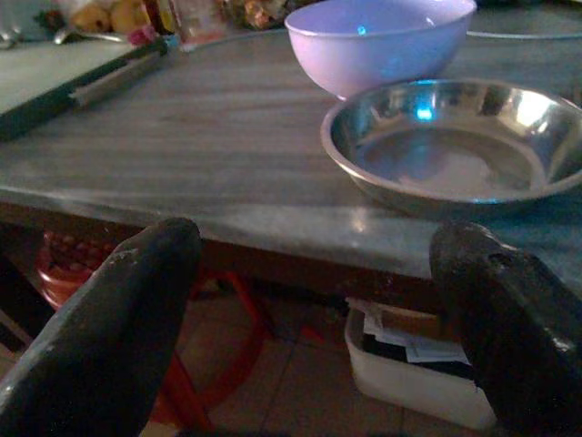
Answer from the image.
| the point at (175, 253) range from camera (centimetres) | 8 |
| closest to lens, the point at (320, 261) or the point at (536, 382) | point at (536, 382) |
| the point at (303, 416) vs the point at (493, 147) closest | point at (493, 147) |
